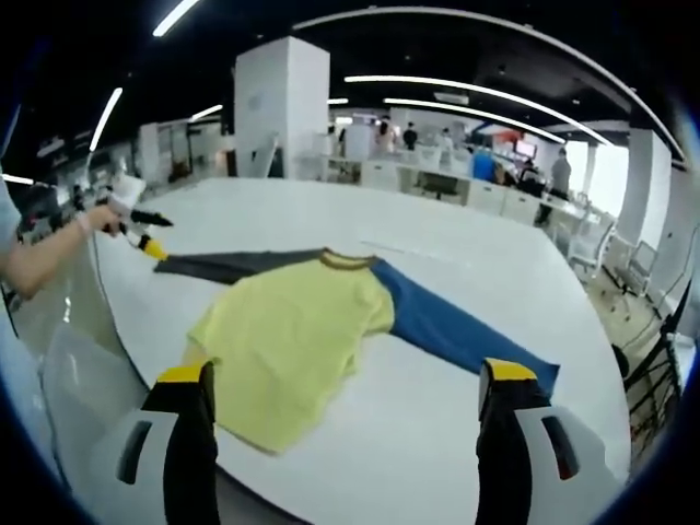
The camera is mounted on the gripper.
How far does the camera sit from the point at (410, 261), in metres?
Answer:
~0.54 m
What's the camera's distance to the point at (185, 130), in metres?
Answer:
~4.91 m
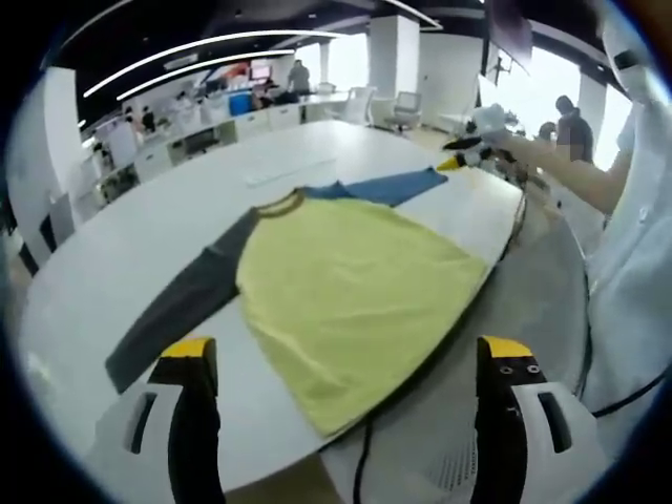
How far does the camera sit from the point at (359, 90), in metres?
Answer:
~2.20 m
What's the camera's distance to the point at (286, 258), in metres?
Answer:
~0.37 m
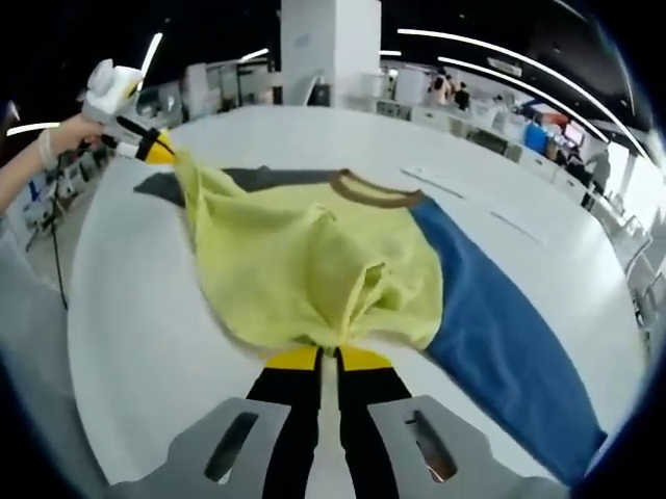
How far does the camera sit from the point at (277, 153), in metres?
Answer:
~0.43 m
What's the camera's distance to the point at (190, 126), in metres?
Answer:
~1.03 m
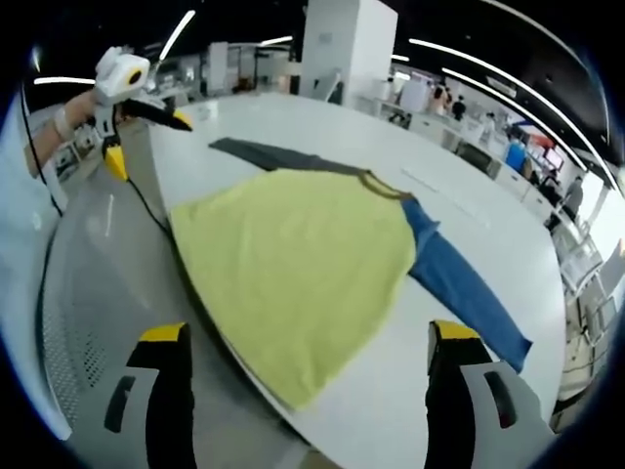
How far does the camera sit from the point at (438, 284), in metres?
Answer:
~0.27 m
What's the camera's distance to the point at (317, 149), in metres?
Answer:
~0.57 m
